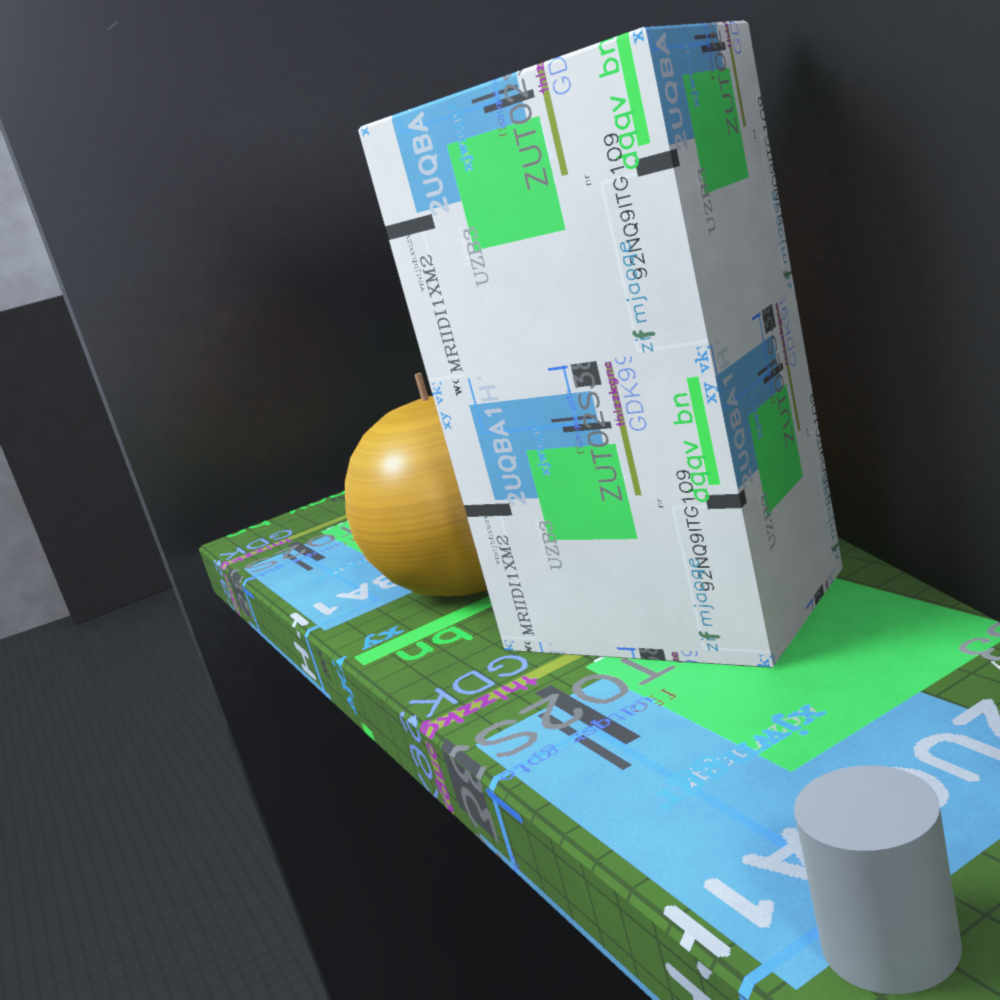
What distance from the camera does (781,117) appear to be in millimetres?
307

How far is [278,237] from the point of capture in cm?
64.3

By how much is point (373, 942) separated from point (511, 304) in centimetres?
60.1

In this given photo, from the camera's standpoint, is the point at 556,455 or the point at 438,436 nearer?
the point at 556,455

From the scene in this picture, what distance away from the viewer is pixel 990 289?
23.8cm

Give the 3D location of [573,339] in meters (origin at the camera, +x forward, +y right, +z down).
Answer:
(0.278, 0.020, -0.043)

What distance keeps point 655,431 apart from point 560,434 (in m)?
0.030

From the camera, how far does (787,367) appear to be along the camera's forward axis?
0.978ft

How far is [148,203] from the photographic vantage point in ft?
1.985

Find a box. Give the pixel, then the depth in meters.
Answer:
[617, 347], 0.271 meters

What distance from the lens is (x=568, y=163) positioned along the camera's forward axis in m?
0.259

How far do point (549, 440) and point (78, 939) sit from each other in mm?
1678

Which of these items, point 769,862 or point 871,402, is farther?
point 871,402

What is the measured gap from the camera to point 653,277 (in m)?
0.258

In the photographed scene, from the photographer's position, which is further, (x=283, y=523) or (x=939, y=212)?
(x=283, y=523)

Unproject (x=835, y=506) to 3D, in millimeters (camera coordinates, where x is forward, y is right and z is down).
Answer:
(351, 114, 2)

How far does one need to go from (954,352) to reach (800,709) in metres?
0.098

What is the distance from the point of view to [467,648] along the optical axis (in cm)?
34.7
